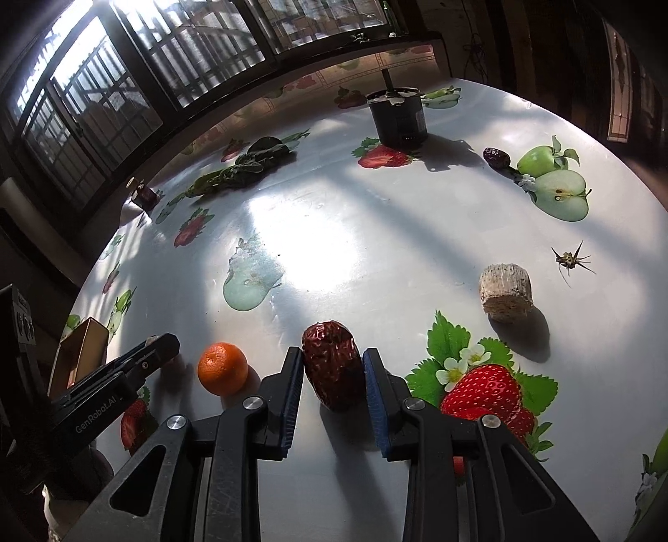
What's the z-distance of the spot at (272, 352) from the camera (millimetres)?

About 156 millimetres

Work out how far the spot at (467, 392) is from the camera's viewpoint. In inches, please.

About 4.0 inches

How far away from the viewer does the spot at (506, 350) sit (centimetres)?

About 10.5 centimetres

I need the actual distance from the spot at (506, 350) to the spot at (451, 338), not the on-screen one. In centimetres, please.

About 3.1 centimetres

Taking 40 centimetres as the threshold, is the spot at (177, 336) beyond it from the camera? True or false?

False

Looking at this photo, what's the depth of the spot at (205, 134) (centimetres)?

About 48.4 centimetres

